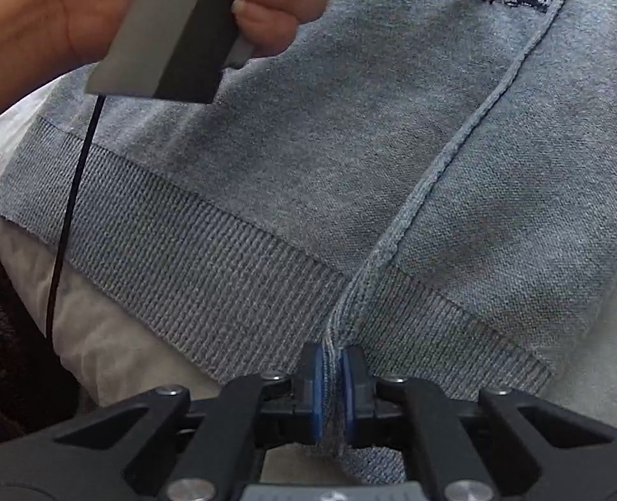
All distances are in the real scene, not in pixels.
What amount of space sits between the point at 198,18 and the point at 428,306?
0.128 m

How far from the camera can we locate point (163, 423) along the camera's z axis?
0.258ft

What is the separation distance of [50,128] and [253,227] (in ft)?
0.579

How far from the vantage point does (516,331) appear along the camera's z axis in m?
0.143

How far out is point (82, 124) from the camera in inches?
10.08

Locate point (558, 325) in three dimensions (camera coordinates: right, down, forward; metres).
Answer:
(0.083, 0.025, 0.141)

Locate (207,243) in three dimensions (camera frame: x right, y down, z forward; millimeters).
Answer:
(-42, -3, 196)

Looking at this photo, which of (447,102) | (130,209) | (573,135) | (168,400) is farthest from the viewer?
(130,209)

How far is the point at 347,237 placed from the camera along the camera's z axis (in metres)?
0.175

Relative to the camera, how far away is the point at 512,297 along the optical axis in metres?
0.148

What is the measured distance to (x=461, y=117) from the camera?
18.2 cm

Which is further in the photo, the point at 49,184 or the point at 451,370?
the point at 49,184

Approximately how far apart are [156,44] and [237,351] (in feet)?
0.380

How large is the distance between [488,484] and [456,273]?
0.105 m

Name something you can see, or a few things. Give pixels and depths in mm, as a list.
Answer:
- ribbed hem (212, 264): 191 mm

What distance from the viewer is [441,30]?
20.1 cm

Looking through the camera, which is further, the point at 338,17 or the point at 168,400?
the point at 338,17

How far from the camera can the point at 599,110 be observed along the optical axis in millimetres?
161
